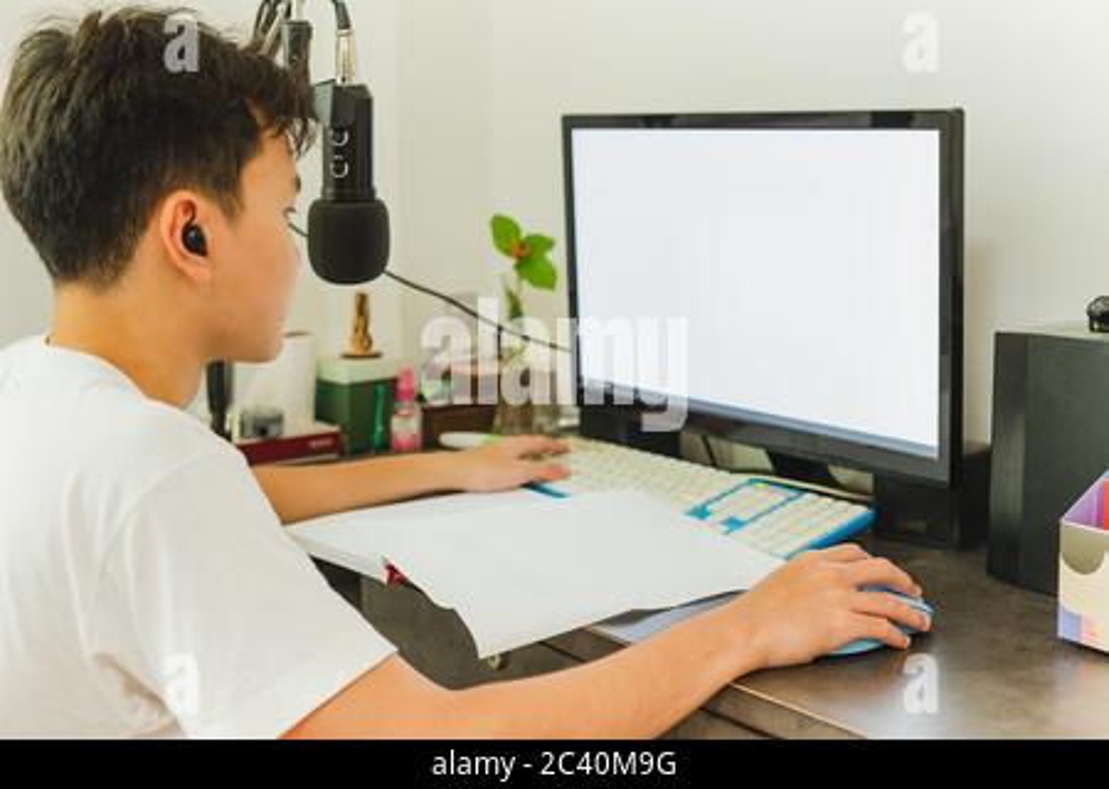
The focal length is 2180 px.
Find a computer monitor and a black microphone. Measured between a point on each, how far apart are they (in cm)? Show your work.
Computer monitor: pixel (782, 274), depth ~ 205.7 cm
Black microphone: pixel (348, 191), depth ~ 205.1 cm
Difference across the image ~ 41.7 cm
Depth difference = 205.7 - 205.1 = 0.6 cm
Distance = sqrt(difference across the image**2 + depth difference**2) = sqrt(41.7**2 + 0.6**2) = 41.7 cm
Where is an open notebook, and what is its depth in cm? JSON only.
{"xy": [538, 560], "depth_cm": 186.0}
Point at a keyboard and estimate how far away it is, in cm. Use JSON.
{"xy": [715, 496], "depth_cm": 203.9}
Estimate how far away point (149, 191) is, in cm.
164.4
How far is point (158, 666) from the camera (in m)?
1.516
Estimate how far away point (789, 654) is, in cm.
165.9
